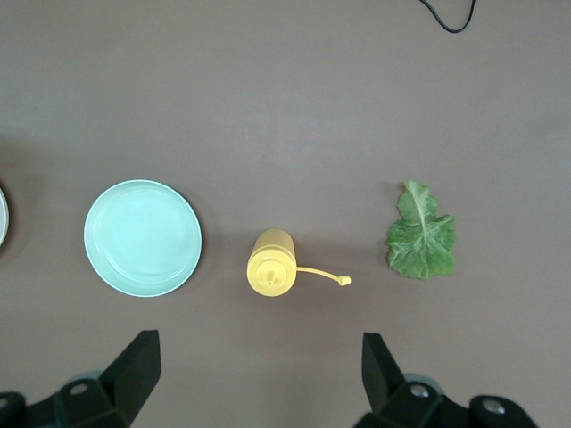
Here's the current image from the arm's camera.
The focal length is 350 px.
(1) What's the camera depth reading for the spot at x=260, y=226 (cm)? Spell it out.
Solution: fifty-nine centimetres
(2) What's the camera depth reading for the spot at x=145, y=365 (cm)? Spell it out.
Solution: fourteen centimetres
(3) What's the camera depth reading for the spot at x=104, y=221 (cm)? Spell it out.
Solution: fifty-eight centimetres
